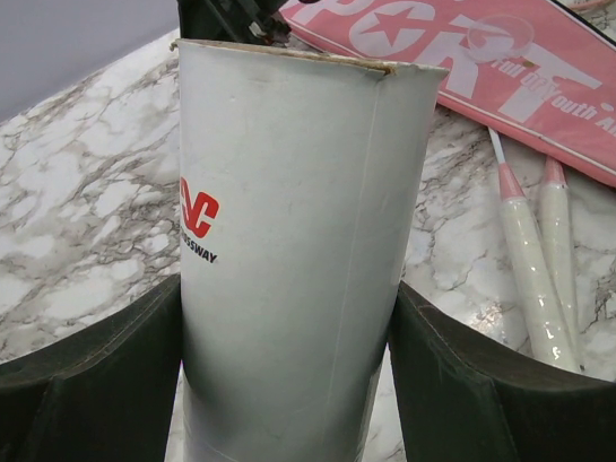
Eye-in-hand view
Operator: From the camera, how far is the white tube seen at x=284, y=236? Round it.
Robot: Around 0.10 m.
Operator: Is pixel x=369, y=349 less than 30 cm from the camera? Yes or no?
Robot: Yes.
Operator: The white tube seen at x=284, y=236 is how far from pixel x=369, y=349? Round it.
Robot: Just about 0.04 m.
